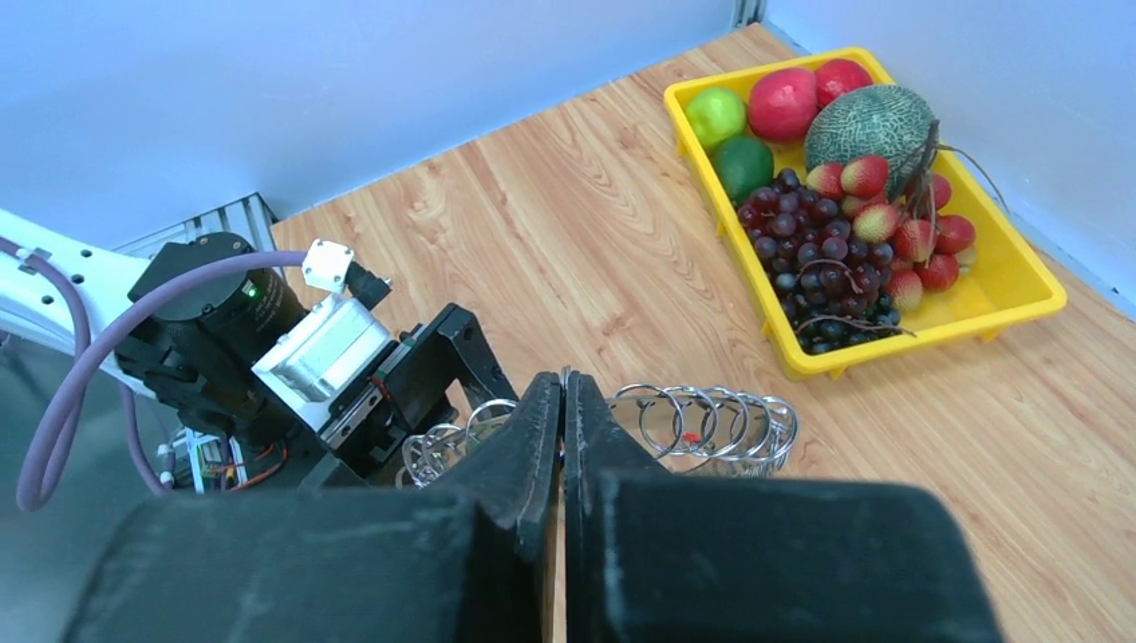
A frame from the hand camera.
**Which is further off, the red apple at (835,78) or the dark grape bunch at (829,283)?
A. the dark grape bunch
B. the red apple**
B. the red apple

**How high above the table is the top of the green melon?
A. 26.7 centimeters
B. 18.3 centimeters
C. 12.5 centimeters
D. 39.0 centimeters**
C. 12.5 centimeters

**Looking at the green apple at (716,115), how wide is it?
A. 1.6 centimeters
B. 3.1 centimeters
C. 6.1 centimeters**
C. 6.1 centimeters

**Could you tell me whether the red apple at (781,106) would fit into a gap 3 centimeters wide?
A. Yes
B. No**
B. No

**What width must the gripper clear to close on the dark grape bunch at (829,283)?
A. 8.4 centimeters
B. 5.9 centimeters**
A. 8.4 centimeters

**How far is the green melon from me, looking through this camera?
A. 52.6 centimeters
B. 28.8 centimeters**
A. 52.6 centimeters

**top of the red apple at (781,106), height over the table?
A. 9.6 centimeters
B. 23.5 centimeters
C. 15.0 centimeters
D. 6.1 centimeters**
A. 9.6 centimeters

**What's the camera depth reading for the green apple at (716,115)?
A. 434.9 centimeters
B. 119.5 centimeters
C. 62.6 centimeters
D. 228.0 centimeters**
C. 62.6 centimeters

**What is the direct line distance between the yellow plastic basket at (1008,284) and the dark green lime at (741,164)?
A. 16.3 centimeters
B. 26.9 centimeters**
B. 26.9 centimeters

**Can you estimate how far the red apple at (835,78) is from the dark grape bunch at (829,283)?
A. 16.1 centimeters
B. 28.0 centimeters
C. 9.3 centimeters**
B. 28.0 centimeters

